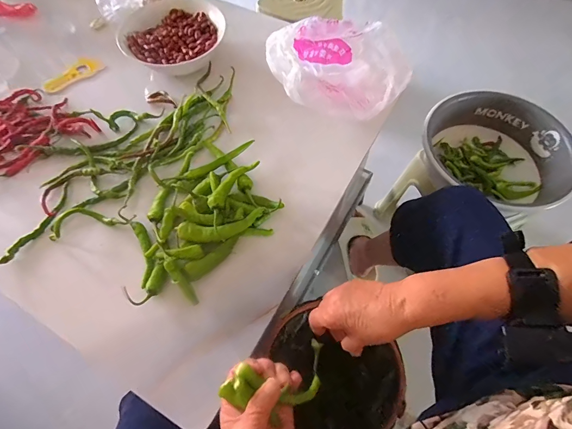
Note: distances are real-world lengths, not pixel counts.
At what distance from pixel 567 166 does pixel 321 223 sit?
60.3cm

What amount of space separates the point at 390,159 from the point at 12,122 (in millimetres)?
1225

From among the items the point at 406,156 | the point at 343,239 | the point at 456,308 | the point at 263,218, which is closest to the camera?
the point at 456,308

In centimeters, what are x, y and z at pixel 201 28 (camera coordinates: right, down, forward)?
(-16.1, -35.6, 63.2)

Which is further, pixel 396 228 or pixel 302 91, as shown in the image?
pixel 396 228

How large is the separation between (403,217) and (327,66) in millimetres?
330

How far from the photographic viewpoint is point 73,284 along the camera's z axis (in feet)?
1.42

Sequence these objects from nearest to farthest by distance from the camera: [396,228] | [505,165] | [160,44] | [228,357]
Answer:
[228,357] → [160,44] → [396,228] → [505,165]

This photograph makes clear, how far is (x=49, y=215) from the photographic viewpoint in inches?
19.15

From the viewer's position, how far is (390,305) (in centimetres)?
33.6

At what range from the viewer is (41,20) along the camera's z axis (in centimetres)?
85.5

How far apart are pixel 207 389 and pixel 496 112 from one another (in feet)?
2.76

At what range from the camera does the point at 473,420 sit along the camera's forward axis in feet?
1.07

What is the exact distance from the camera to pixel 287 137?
0.55 meters

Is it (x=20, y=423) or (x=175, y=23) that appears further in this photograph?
(x=20, y=423)

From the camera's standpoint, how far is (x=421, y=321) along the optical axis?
32.2 centimetres

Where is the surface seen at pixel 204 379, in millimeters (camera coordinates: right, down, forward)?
(-96, 195, 391)

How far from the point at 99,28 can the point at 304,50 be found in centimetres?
47.9

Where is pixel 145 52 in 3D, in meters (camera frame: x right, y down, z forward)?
(-0.253, -0.291, 0.594)

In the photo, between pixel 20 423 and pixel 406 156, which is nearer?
pixel 20 423

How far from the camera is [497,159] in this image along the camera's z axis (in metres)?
0.82

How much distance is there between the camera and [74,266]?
0.45 metres

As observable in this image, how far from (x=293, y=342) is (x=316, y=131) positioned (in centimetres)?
41.3
